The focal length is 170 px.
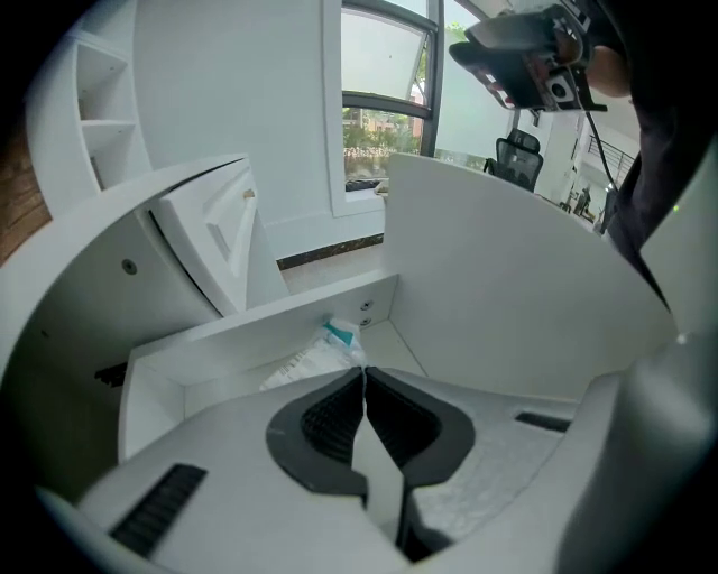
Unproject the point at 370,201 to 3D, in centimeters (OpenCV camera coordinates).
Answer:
(7.9, -58.7, 111.7)

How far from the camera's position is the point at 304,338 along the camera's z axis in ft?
0.54

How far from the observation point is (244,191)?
0.32m

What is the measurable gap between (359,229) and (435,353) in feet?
3.88

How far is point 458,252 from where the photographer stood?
102 mm

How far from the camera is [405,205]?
129 mm

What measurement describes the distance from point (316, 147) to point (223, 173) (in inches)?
31.21

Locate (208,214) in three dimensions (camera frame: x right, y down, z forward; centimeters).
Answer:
(-15.7, -7.3, 13.4)

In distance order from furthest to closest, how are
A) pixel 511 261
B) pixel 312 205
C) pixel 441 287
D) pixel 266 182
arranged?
pixel 312 205 > pixel 266 182 > pixel 441 287 > pixel 511 261

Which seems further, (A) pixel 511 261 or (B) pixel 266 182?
(B) pixel 266 182

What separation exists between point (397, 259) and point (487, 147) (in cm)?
263.2

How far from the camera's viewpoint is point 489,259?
83mm

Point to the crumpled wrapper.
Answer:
(311, 359)

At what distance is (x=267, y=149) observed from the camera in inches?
25.41

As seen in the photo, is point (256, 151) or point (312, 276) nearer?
point (256, 151)

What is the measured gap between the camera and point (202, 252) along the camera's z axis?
0.363 ft

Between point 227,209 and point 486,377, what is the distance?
0.34 m

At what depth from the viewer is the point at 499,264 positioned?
79 mm
